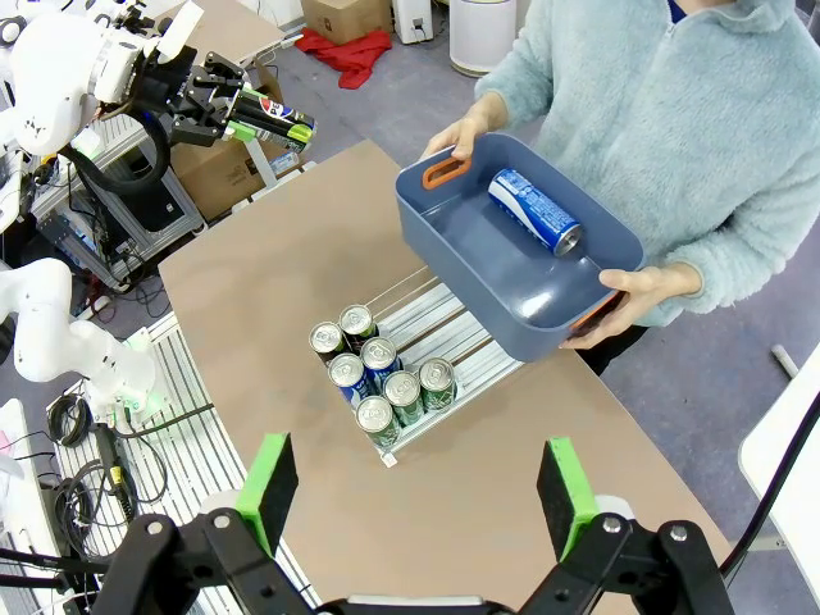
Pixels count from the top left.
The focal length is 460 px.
- the blue-and-white can at (536, 212) end-to-end length: 5.4 in
- Euclidean distance the dark blue rectangular plastic bin at (528, 295) to the blue-and-white can at (536, 212): 4.3 in
- the green can at (377, 422) aperture needed: 1.9 in
- camera-to-blue-and-white can at (536, 212) distance: 22.3 in
